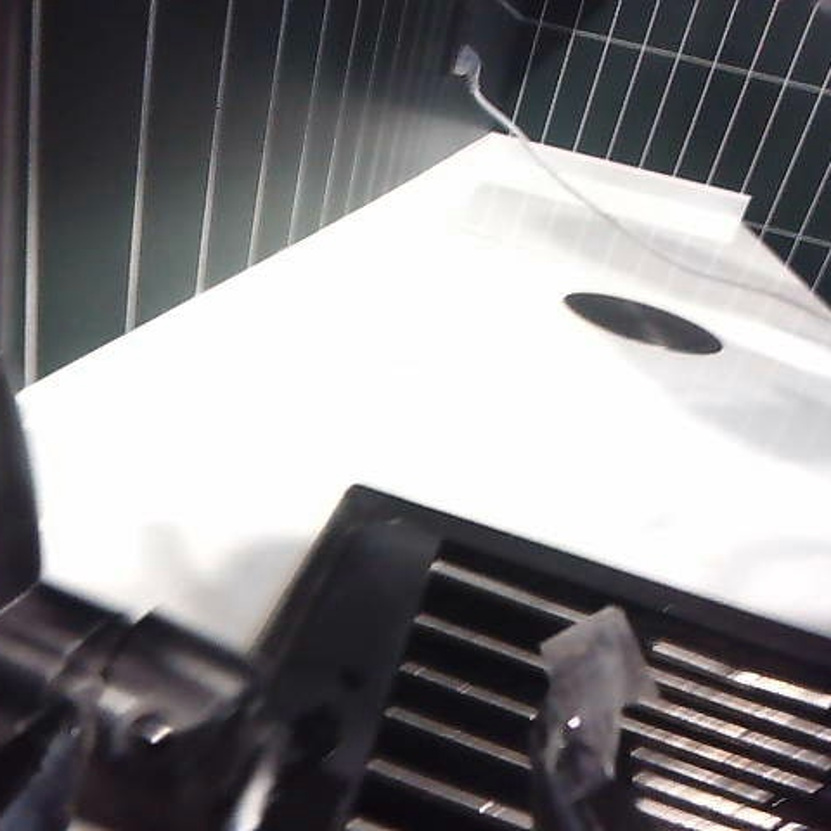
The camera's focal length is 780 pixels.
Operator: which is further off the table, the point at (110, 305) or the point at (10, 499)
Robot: The point at (10, 499)
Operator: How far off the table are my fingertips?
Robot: 0.140 metres
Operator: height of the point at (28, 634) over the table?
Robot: 0.092 metres
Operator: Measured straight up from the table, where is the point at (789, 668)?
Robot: 0.000 metres
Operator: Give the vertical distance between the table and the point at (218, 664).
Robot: 0.094 metres
